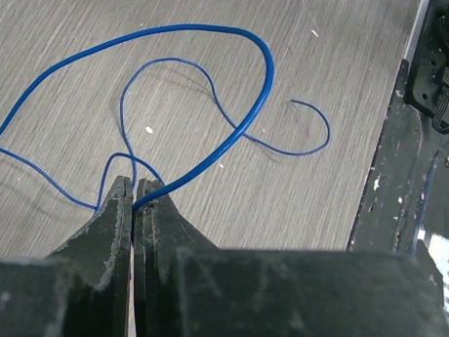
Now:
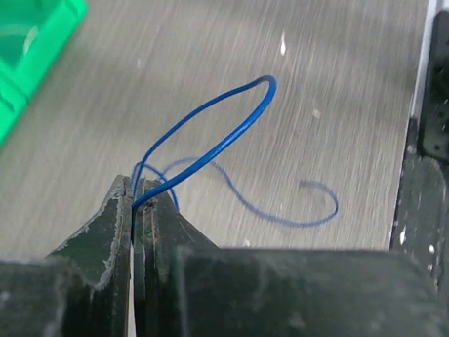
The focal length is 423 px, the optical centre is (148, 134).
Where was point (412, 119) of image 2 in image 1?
[404, 62]
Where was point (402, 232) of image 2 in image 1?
[377, 179]
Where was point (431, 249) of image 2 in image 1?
[400, 201]
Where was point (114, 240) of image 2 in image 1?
on the gripper
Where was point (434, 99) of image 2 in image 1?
[430, 45]
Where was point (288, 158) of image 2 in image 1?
[278, 77]
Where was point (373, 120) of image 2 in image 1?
[368, 54]
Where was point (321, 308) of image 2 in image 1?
on the gripper
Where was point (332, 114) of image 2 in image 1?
[330, 38]
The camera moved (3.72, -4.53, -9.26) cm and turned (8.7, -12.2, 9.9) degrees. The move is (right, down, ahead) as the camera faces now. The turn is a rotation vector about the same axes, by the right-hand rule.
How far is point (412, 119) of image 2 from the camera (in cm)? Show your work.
Match in image 1: (404, 62)
Lens distortion: small
Without the rotation = (404, 62) rotated by (-8.7, 12.2, -9.9) degrees = (524, 63)
Disparity in x = 524 − 412 = 112 px
Pixels from centre = 524 − 148 = 376 px
Depth = (focal length × move right − pixels from centre × move ahead) ÷ disparity = (423 × 3.72 − 376 × (-9.26)) ÷ 112 = (1573.56 − (-3481.76)) ÷ 112 = 5055.32 ÷ 112 = 45.1 cm
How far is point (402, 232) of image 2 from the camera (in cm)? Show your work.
Match in image 1: (377, 179)
Lens distortion: small
Without the rotation = (377, 179) rotated by (-8.7, 12.2, -9.9) degrees = (530, 201)
Disparity in x = 530 − 402 = 128 px
Pixels from centre = 530 − 148 = 382 px
Depth = (focal length × move right − pixels from centre × move ahead) ÷ disparity = (423 × 3.72 − 382 × (-9.26)) ÷ 128 = (1573.56 − (-3537.32)) ÷ 128 = 5110.88 ÷ 128 = 39.9 cm
